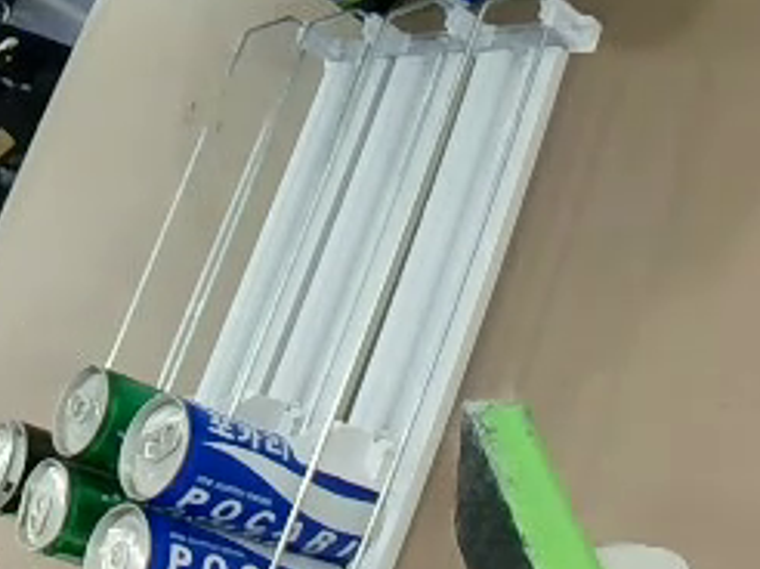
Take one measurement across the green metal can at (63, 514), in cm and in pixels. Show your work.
True size ≈ 4.7 cm
Edge pixels: (45, 552), (85, 471)
Apparent size = √((85 - 45)² + (552 - 471)²) = 90 px
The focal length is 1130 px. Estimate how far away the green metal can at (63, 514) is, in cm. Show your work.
Distance from the camera = focal length · true size / apparent size = 1130 · 4.7 / 90 = 59.0 cm
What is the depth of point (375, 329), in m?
0.634
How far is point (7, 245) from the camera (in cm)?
113.1
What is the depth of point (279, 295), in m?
0.716
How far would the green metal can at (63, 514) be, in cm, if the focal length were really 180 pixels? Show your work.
Distance from the camera = focal length · true size / apparent size = 180 · 4.7 / 90 = 9.4 cm
